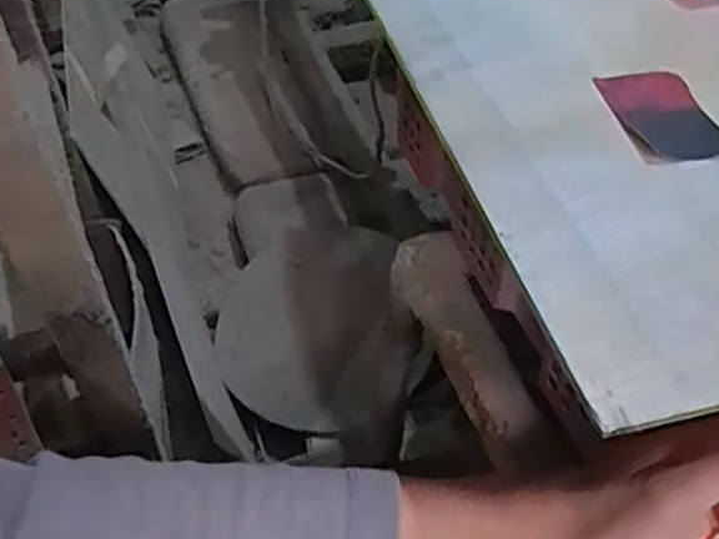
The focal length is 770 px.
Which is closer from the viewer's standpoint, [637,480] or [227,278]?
[637,480]

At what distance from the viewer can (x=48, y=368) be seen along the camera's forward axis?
23.56 inches

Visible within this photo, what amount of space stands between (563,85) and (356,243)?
0.846 metres

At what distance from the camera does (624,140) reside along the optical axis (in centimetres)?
32.6

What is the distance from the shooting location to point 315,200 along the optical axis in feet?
4.250

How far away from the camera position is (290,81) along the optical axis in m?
1.488

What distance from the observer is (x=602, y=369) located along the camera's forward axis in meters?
0.245

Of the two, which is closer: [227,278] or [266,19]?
[227,278]

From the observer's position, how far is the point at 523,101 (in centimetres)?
34.5

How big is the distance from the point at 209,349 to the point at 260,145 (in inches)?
17.01

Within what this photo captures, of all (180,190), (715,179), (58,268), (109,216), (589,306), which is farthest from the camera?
(180,190)

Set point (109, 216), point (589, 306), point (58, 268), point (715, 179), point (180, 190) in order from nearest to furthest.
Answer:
point (589, 306) → point (715, 179) → point (58, 268) → point (109, 216) → point (180, 190)

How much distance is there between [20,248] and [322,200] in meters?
0.826

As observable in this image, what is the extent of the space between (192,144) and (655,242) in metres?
1.259

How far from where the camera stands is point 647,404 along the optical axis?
237 mm

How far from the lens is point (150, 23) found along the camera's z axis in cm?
173.4

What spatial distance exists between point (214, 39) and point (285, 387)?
2.824 feet

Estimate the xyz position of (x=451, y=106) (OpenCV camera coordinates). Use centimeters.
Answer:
(4.1, -7.3, 34.1)

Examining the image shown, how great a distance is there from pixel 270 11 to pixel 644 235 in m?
1.422

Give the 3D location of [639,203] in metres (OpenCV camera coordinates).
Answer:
(0.110, -0.026, 0.300)

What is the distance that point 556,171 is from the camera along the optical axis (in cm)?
31.1

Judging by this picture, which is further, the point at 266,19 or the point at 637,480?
the point at 266,19

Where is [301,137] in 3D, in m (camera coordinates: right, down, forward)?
(-0.104, -0.238, 1.377)
